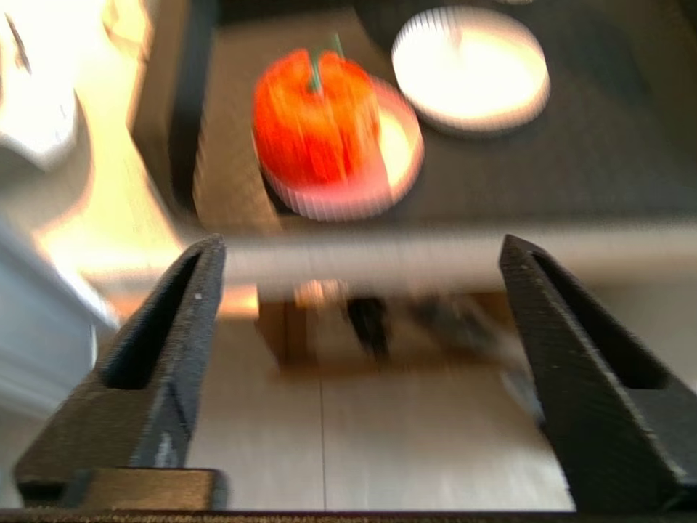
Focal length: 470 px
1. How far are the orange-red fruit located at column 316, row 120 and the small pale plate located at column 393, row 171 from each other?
0.063 m
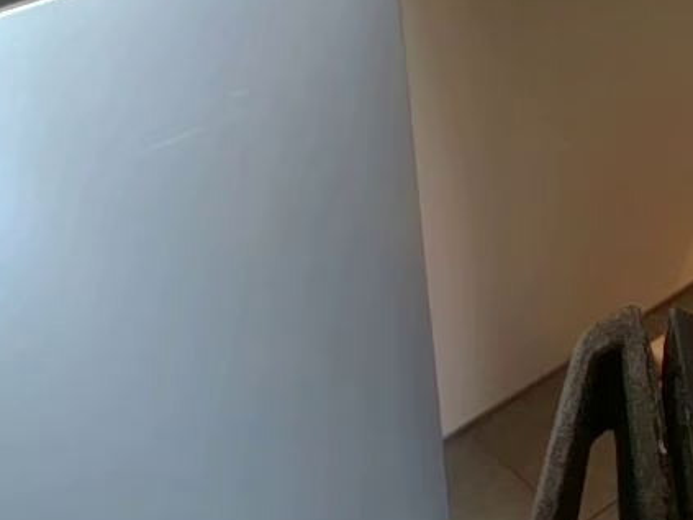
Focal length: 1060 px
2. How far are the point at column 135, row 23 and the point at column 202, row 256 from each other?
0.188 m
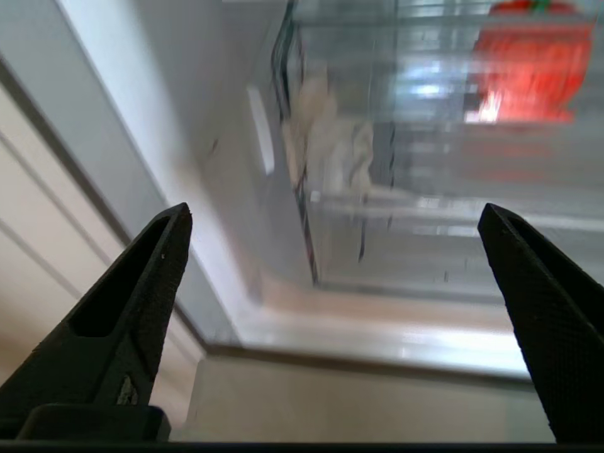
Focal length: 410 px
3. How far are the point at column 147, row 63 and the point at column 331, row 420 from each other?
0.211 m
